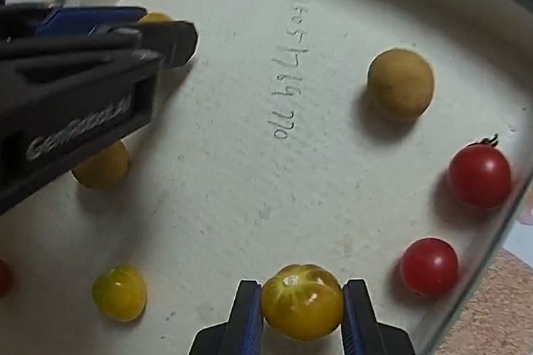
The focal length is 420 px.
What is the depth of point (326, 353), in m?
0.148
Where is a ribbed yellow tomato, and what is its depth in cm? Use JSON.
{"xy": [301, 302], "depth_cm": 10.5}
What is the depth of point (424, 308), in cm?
14.4
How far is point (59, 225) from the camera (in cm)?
17.7
